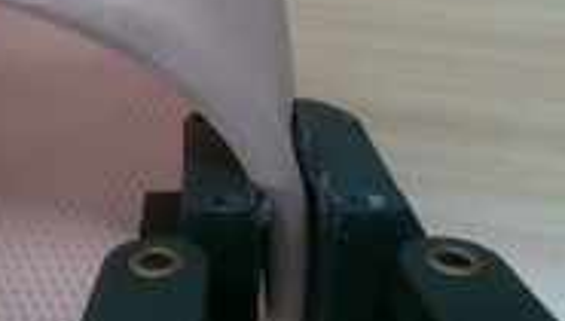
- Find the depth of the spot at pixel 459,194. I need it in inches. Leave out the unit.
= 9.3
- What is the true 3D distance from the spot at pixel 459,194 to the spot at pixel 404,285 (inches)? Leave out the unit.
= 6.7
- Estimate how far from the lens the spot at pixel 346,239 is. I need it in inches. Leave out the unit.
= 3.1
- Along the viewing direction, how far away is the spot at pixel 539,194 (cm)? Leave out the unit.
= 23.1
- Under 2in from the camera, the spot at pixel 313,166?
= No.
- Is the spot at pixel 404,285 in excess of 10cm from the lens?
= No.
